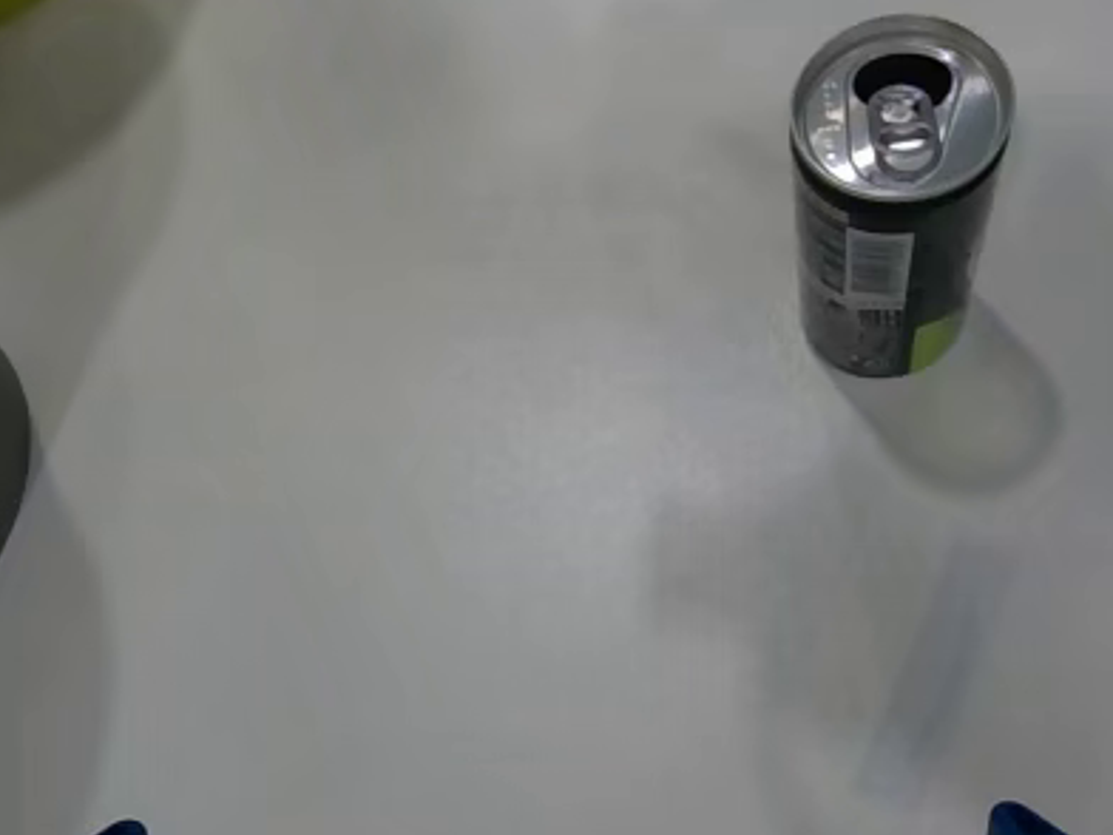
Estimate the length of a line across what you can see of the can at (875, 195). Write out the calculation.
Actual size: about 4.7 cm
Edges: (796, 195), (992, 195)
Apparent size = 992 - 796 = 196 px
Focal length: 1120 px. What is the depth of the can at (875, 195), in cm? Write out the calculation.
Distance = focal length * actual size / apparent size = 1120 * 4.7 / 196 = 26.9 cm
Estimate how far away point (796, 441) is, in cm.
35.6
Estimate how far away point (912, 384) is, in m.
0.353
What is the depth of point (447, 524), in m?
0.372
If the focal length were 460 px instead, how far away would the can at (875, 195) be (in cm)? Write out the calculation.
Distance = focal length * actual size / apparent size = 460 * 4.7 / 196 = 11.0 cm
